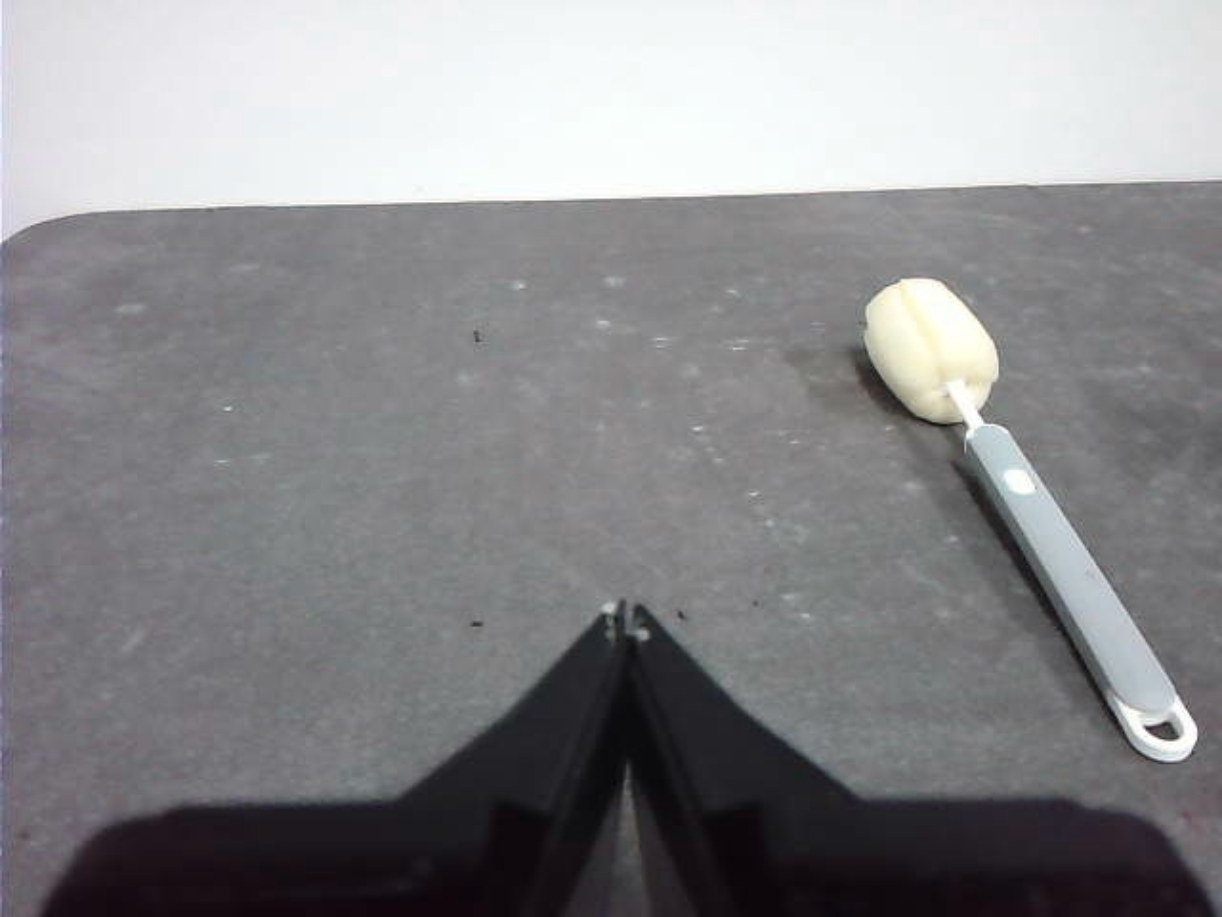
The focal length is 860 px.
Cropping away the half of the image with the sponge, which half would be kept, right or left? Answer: left
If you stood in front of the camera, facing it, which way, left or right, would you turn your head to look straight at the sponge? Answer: left
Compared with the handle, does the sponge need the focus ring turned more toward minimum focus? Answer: no
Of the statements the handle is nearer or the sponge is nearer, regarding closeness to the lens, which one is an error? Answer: the sponge is nearer
